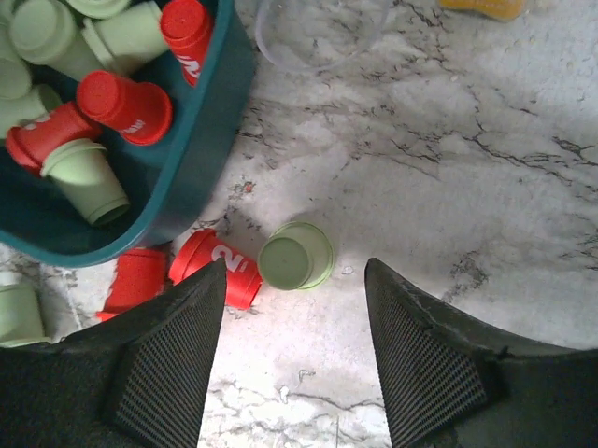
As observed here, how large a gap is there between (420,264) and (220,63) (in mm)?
135

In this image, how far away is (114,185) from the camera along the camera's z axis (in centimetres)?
20.8

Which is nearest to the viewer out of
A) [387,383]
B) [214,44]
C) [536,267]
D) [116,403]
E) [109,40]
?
[116,403]

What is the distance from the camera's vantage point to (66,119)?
206 millimetres

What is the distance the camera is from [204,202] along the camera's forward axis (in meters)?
0.201

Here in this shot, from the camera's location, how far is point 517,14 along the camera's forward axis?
0.178 metres

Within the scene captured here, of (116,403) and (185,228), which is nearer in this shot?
(116,403)

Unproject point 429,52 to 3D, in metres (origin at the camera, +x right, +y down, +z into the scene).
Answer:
(0.068, -0.092, 0.193)

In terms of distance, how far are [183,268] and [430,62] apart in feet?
0.543

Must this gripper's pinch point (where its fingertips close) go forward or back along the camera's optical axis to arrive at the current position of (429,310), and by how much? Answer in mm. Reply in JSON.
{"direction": "back", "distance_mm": 58}

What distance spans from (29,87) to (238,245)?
0.146 meters

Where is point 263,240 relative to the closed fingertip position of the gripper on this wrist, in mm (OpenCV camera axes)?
(-15, -10, 57)

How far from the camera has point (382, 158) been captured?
0.195m

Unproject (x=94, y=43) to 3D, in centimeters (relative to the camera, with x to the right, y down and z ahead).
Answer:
(-11.1, -9.8, 19.5)

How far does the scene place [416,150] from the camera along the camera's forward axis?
19.1 centimetres

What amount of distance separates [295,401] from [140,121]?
0.173m

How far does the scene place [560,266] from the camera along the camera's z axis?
0.568ft

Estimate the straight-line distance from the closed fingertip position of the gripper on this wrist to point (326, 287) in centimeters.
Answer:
5.4

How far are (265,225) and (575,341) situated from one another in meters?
0.162

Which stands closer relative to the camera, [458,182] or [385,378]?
[385,378]

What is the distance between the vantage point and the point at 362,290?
193mm

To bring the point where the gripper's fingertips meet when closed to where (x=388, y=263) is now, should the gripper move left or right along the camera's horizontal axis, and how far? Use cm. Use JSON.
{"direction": "right", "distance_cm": 5.1}

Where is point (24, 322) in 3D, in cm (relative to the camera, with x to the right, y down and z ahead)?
(-16.3, 5.7, 21.4)

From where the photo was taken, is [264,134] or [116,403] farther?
[264,134]

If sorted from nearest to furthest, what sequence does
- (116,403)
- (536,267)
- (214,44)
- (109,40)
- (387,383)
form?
(116,403)
(387,383)
(214,44)
(536,267)
(109,40)

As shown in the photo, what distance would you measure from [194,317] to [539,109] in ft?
0.610

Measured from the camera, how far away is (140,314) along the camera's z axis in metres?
0.091
